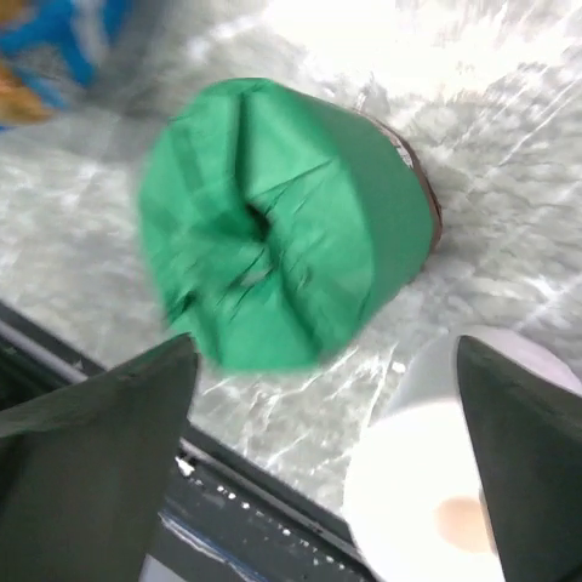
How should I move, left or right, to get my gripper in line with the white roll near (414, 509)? right
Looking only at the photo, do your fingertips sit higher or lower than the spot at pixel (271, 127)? lower
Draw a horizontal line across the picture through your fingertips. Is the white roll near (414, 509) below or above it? below
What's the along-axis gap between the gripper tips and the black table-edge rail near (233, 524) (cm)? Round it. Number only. 2
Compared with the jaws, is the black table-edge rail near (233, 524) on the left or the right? left
